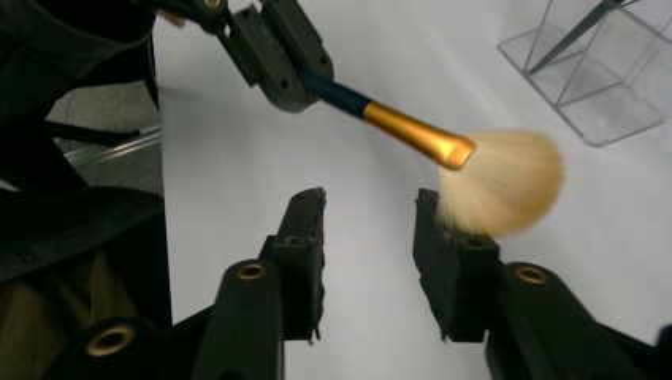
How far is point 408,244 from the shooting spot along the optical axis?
0.760ft

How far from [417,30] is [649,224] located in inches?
9.56

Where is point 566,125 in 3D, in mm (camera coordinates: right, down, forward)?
(173, -48, 255)

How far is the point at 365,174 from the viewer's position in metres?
0.264

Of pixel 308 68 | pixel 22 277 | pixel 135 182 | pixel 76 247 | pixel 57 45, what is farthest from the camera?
pixel 135 182

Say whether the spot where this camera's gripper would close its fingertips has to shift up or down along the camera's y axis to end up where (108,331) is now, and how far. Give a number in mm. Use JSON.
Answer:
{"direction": "down", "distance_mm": 17}

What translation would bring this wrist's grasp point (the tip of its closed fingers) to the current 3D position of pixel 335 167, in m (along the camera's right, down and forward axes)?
(-0.009, -0.025, 0.161)

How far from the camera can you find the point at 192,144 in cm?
30.9

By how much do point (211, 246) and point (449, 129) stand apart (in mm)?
204

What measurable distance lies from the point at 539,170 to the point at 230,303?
73 mm

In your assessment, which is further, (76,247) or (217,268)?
(76,247)

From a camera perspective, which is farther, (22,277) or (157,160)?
(157,160)

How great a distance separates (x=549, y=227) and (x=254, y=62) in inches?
8.07

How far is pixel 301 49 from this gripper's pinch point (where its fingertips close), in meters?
0.064

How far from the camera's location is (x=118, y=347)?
5.4 cm

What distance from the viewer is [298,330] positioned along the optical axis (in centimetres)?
7.6

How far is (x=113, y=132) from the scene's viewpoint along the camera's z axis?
3.916 ft

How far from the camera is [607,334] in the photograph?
0.054m

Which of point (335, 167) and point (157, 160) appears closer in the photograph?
point (335, 167)

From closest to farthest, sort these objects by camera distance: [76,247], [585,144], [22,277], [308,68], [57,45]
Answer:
1. [308,68]
2. [57,45]
3. [585,144]
4. [22,277]
5. [76,247]

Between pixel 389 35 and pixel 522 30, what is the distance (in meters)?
0.120

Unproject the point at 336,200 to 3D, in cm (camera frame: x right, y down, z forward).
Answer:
(0.1, 0.8, 25.8)

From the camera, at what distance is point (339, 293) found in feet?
0.736

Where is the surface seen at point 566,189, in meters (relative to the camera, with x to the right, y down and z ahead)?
(0.156, -0.001, 0.231)

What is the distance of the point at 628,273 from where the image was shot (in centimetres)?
20.0

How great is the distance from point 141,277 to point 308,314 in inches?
13.95

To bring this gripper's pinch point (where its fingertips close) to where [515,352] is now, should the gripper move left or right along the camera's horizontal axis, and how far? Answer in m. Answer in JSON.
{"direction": "right", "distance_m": 0.025}
